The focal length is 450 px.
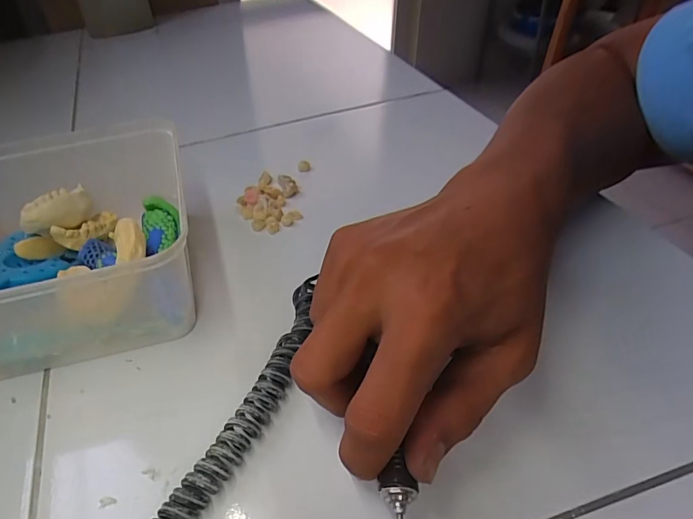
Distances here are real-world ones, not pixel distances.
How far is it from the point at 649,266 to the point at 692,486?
0.481 ft

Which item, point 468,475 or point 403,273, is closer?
point 403,273

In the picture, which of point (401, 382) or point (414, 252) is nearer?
point (401, 382)

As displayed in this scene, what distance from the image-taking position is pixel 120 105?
880 millimetres

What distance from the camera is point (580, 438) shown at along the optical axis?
0.730ft

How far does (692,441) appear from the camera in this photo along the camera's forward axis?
22.2 cm

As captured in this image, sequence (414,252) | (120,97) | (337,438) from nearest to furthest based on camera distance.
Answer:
(414,252)
(337,438)
(120,97)

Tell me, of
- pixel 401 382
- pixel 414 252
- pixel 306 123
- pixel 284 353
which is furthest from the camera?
pixel 306 123

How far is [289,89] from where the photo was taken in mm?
976

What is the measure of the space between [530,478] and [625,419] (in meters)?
0.061

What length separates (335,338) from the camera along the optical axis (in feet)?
0.614

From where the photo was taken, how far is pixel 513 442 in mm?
218

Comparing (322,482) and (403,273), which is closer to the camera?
(403,273)

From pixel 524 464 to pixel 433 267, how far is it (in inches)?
4.24

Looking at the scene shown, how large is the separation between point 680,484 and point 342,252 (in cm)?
17.9

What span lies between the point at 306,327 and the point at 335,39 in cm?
78.2

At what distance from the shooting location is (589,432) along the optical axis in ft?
0.739

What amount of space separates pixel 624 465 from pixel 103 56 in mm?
889

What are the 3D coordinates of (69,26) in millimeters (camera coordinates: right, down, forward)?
(-463, -386, 727)

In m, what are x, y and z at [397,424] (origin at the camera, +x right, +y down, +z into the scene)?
(0.017, 0.060, 0.160)

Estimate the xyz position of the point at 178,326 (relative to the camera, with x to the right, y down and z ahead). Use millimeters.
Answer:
(-101, 40, 252)

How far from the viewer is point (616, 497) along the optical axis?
201 mm

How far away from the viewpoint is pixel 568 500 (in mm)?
200
